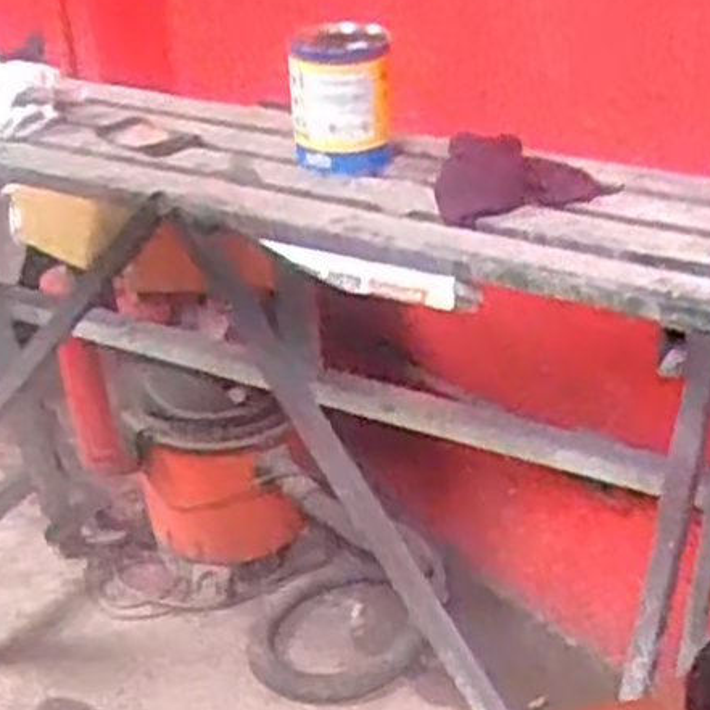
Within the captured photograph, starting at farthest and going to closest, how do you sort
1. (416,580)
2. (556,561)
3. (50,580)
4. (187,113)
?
(50,580), (556,561), (187,113), (416,580)

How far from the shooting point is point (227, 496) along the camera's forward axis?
1885 mm

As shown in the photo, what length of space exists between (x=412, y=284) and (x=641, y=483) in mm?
589

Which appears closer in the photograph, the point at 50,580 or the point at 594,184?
the point at 594,184

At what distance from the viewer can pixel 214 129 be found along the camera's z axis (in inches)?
51.62

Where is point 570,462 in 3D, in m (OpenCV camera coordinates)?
(0.287, 0.144, 1.515)

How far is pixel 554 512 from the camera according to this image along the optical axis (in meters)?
1.723

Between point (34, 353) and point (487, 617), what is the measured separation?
2.843 feet

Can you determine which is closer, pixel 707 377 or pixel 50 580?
pixel 707 377

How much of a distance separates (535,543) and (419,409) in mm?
336

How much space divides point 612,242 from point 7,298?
1005 millimetres

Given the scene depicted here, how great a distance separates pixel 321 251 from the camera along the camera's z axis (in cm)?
115.9

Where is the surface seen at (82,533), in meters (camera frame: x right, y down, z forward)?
(-0.488, 0.322, 2.058)

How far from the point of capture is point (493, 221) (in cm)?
113.1

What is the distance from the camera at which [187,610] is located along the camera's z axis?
1.953m

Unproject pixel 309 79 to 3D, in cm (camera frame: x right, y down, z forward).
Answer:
(-4.4, -27.1, 118.6)

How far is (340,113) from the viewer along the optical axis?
49.30 inches

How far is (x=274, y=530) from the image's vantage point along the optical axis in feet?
6.545

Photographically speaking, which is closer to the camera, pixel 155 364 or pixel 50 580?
pixel 155 364

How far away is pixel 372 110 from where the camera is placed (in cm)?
128.6

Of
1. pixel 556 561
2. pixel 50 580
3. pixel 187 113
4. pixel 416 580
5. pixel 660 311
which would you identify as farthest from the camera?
pixel 50 580

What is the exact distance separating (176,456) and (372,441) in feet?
1.003

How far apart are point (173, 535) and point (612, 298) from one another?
1081 millimetres
